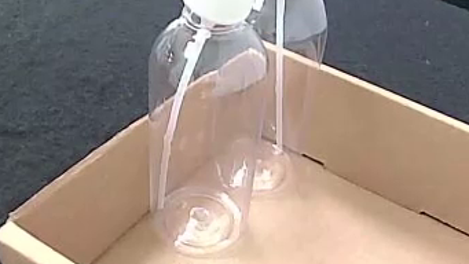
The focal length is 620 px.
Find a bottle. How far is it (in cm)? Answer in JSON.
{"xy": [209, 72], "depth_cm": 19.9}
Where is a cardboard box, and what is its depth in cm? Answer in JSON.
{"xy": [420, 234], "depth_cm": 27.6}
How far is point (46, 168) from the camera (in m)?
0.29
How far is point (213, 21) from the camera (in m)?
0.19
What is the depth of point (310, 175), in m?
0.30
